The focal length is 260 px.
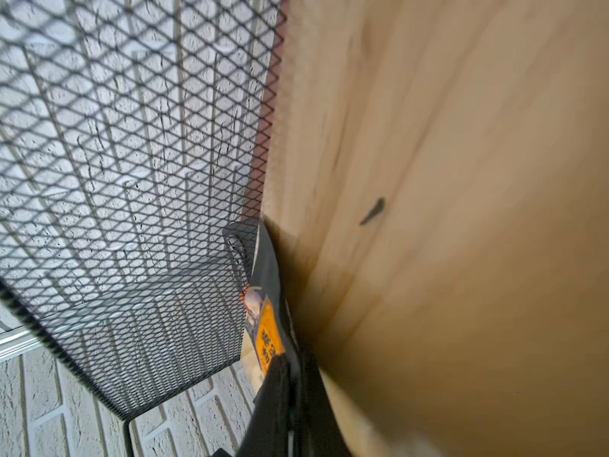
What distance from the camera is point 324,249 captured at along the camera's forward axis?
0.080 meters

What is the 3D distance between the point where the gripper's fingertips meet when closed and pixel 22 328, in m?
0.642

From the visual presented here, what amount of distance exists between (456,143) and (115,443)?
2.037 feet

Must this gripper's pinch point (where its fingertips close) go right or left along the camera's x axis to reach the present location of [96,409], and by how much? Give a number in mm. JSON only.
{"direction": "left", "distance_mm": 364}

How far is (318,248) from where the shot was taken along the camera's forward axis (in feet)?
0.270

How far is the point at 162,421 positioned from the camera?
0.454 m

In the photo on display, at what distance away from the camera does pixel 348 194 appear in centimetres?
6.5

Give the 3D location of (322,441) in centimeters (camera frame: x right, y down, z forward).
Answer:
(0.4, 4.7, 6.1)

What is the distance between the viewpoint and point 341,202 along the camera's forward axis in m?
0.068

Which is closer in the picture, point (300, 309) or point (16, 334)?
point (300, 309)

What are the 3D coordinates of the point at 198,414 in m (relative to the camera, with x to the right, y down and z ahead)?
(-0.199, 0.325, 0.476)

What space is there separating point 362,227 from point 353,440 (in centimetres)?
7.9

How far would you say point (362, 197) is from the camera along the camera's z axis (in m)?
0.061

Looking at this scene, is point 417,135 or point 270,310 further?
point 270,310

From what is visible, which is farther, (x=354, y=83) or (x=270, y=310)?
(x=270, y=310)

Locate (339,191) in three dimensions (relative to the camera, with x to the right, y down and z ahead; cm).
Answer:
(0.9, -0.9, 6.8)

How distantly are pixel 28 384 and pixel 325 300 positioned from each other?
0.648 m

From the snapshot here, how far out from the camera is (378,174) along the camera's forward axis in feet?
0.182

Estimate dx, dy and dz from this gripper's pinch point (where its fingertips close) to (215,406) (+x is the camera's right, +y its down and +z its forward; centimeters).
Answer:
(-16.9, 27.0, 39.4)

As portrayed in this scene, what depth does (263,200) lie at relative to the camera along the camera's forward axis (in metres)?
0.103

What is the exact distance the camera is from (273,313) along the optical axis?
0.105 metres

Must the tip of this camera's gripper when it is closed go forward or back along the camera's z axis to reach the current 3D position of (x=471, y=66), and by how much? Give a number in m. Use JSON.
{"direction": "back", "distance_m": 0.055}

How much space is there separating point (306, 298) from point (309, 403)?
3.2cm

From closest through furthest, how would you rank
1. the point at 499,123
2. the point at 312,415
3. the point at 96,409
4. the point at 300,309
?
the point at 499,123 < the point at 312,415 < the point at 300,309 < the point at 96,409

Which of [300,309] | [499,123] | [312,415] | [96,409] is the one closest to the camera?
[499,123]

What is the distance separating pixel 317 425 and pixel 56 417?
608 millimetres

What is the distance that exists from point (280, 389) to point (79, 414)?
582mm
